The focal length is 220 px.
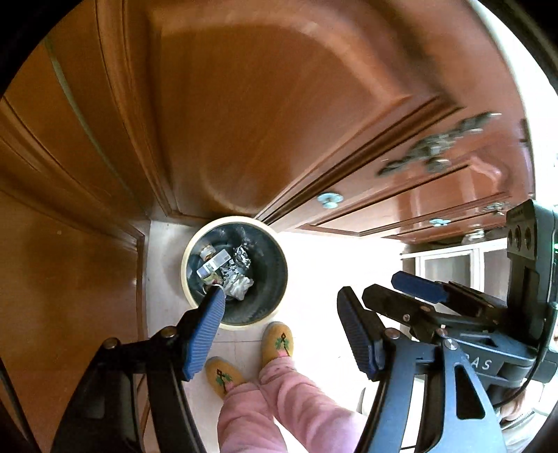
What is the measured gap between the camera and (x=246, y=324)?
41.2cm

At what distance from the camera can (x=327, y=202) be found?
32.1cm

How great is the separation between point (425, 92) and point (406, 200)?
0.983ft

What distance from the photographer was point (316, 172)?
266mm

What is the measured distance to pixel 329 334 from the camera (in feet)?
2.46

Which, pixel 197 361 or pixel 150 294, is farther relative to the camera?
pixel 150 294

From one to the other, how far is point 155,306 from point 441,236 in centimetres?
107.3

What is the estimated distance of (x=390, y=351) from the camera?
63 mm

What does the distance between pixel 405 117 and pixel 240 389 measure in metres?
0.71

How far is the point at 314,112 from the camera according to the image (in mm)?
157

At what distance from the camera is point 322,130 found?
181mm

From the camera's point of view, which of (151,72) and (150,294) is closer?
(151,72)

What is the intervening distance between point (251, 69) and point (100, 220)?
28.2 cm

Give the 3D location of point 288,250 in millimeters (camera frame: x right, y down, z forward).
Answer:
(38, 47, 728)

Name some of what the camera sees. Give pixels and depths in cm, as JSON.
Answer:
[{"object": "pale floor", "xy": [314, 264], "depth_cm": 76.0}, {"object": "wooden cabinet", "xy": [243, 104], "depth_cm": 15.2}]

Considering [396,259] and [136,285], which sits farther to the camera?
[396,259]

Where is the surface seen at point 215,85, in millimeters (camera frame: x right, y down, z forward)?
(-47, -114, 129)

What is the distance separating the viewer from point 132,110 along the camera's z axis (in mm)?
142
